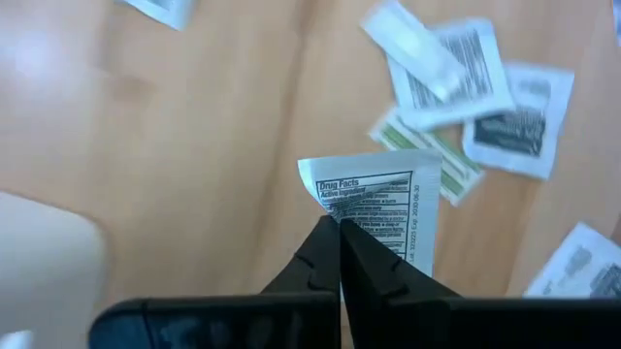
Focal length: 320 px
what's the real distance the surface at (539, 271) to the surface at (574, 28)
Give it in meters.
0.130 meters
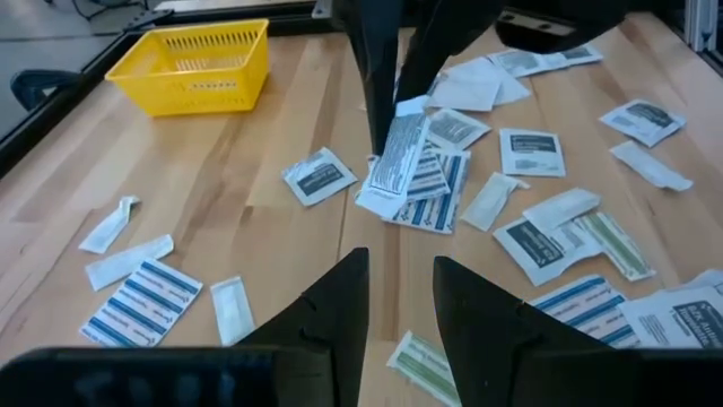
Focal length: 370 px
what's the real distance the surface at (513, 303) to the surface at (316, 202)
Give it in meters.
0.237 meters
